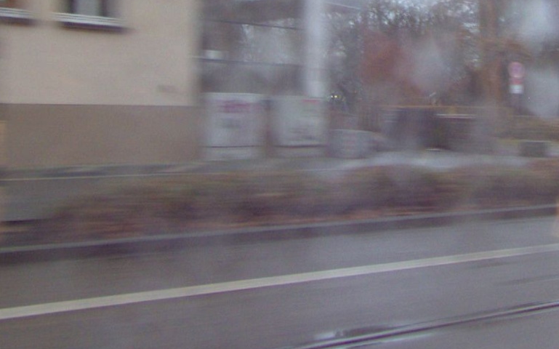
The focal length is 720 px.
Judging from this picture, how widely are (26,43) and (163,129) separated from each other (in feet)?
10.1

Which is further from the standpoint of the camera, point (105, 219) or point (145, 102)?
point (145, 102)

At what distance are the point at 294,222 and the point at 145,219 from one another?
5.51ft

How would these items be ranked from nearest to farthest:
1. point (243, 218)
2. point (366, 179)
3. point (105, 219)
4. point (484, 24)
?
point (105, 219)
point (243, 218)
point (366, 179)
point (484, 24)

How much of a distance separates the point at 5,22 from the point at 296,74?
672 cm

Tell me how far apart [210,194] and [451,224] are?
3.27 meters

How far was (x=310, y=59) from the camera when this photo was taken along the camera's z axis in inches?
670

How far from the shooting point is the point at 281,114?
16.2 meters

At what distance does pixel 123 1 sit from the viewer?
14.2 metres

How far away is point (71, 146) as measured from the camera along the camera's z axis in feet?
45.6

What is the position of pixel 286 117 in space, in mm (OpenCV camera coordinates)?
(170, -1238, 16208)

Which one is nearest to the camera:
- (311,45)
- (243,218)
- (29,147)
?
(243,218)

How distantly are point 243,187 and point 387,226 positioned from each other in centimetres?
190

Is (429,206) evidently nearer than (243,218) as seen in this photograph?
No

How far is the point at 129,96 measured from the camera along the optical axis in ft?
47.3

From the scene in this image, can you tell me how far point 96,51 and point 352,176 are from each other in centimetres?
696

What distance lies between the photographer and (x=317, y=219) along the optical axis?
836cm

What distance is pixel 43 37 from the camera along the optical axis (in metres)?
13.4

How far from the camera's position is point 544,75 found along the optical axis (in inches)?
1655

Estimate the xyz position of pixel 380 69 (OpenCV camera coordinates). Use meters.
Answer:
(4.88, -4.85, 33.98)

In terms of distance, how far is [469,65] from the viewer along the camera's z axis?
32.4 m

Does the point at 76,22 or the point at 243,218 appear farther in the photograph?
the point at 76,22

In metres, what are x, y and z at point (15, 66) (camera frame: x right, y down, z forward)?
(-4.62, -1.86, 13.13)
